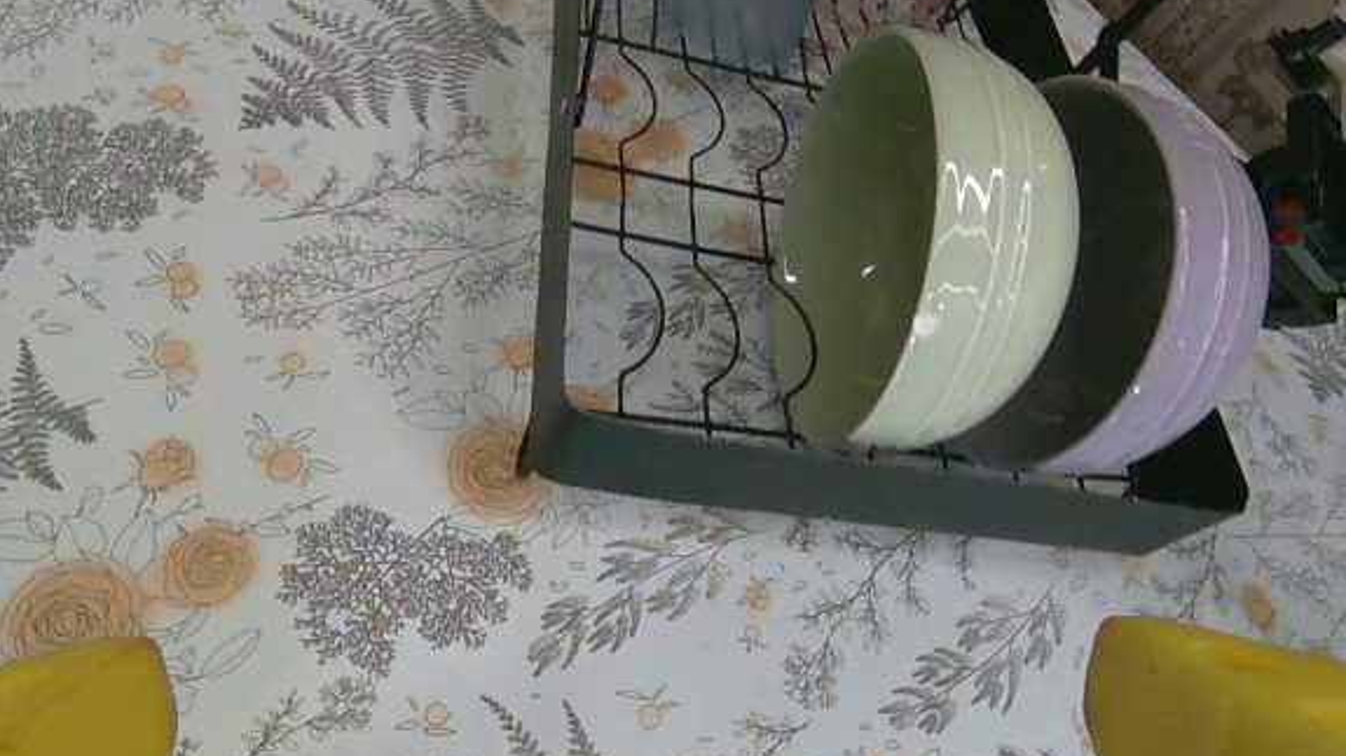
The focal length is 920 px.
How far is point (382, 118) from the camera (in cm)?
42.7
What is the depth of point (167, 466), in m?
0.314
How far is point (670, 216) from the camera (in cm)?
44.6
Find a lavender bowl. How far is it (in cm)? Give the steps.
Location: (1162, 319)
Opposite edges: (1085, 470), (1175, 107)
Apparent size = sqrt((1175 - 1085)^2 + (470 - 107)^2) = 374 px
True size: about 12.7 cm
Distance = focal length * true size / apparent size = 920 * 12.7 / 374 = 31.2 cm
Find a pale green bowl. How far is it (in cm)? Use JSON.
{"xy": [989, 232], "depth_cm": 27.0}
